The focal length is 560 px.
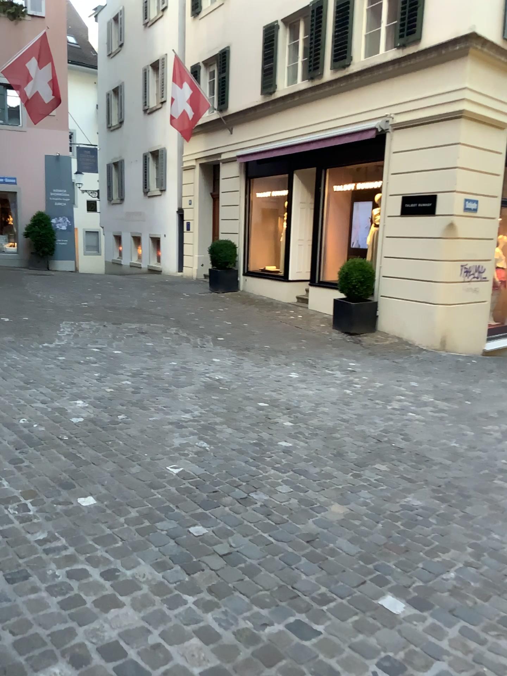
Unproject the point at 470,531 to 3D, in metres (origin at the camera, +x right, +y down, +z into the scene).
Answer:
(1.14, 1.05, 2.95)

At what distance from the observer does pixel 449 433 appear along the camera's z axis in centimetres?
476

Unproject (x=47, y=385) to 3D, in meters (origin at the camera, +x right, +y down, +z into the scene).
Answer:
(-1.77, 0.47, 4.85)

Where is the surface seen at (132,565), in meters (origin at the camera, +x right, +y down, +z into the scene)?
(-0.49, 0.95, 2.27)

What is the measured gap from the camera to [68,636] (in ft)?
5.97

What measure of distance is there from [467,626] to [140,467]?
6.21 ft

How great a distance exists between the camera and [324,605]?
2162 millimetres

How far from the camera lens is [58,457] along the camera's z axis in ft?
10.9

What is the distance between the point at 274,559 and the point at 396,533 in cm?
73

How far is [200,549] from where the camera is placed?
96.7 inches

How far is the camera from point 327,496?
3.19 meters

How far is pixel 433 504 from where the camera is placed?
324 centimetres

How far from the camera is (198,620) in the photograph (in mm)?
1975

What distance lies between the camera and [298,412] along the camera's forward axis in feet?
16.1

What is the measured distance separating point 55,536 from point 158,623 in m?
0.74

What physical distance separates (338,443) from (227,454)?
953 millimetres
